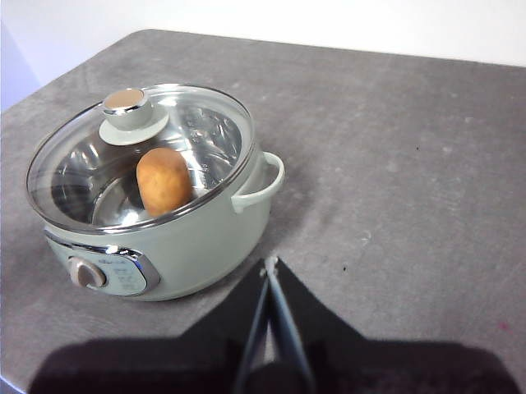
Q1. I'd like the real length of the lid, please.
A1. 0.23 meters.

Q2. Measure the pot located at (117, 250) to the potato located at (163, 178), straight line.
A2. 0.11 meters.

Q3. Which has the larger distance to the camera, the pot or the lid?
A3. The lid.

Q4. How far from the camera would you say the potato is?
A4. 0.41 meters.

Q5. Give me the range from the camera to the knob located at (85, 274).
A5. 0.35 meters.

